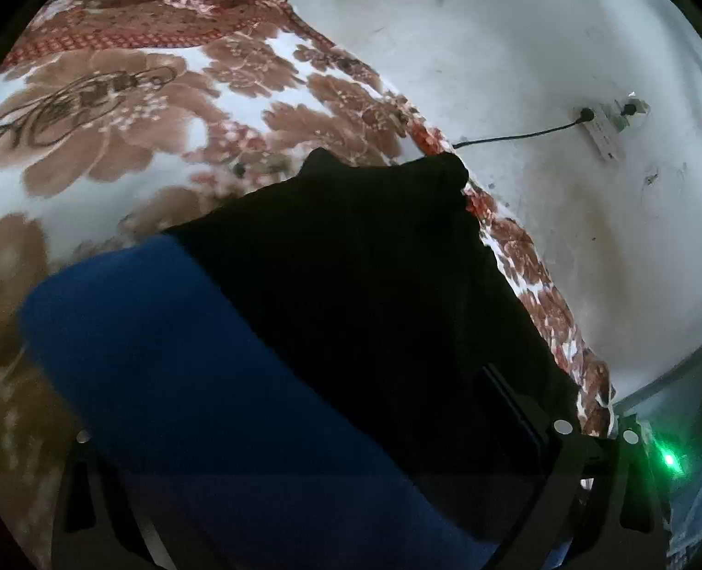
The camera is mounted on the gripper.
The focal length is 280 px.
Say whether the wall at pixel column 561, row 192 sits closer to the lens than the spot at column 290, row 155 does.
no
Estimate depth: the spot at column 350, row 162. No need to be exact. Reply in plain English.
306 millimetres, roughly.
Please determine how far apart the spot at column 290, row 155 and the wall at pixel column 561, row 192 are. No need to be exact. Reply in plain English.
I get 713 millimetres.
So which is further, the spot at column 125, row 214 or the spot at column 525, row 191? Reply in plain English.
That would be the spot at column 525, row 191.
How much distance separates the camera from the spot at column 570, row 238? No need to be exact. Reply in plain English.
About 618 millimetres from the camera.
Where along the depth axis is the spot at column 482, row 211, counting from the camera? No need to be exact. Reply in plain English.
I'd estimate 590 millimetres.
Could you estimate how far the spot at column 599, row 239 is from the camera? No need to be exact. Reply in plain English.
Close to 579 millimetres.
How long would a straight line from the spot at column 482, row 211 to the spot at column 525, row 191 be? No need to be exact. Reply in plain English.
Estimated: 171 millimetres.
